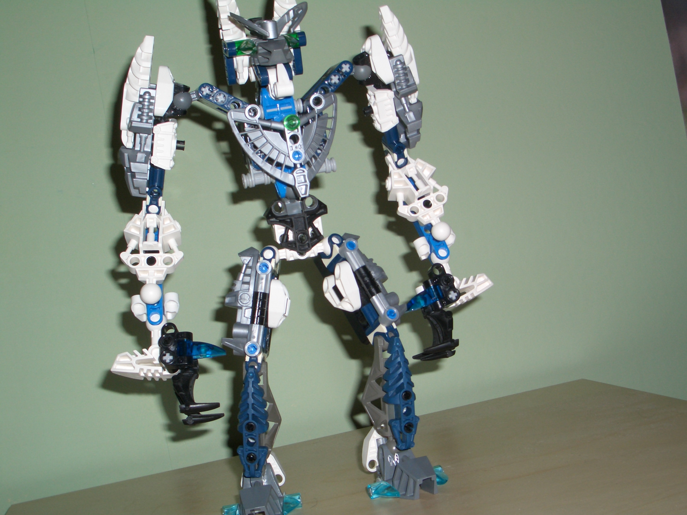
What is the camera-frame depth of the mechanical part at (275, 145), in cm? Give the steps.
Edges: (227, 117), (336, 117)
Physical size across the view ≈ 5.2 cm
Size in the image = 336 - 227 = 109 px
Focal length ≈ 970 px
Depth = focal length × physical size / size in the image = 970 × 5.2 / 109 = 46.3 cm
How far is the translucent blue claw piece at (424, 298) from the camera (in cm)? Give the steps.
Edges: (406, 310), (442, 292)
Physical size across the view ≈ 2.0 cm
Size in the image = √((442 - 406)² + (310 - 292)²) = 40 px
Depth = focal length × physical size / size in the image = 970 × 2.0 / 40 = 48.5 cm
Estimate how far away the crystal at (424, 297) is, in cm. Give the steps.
Edges: (406, 310), (442, 293)
Physical size across the view ≈ 2.0 cm
Size in the image = √((442 - 406)² + (310 - 293)²) = 40 px
Depth = focal length × physical size / size in the image = 970 × 2.0 / 40 = 48.5 cm
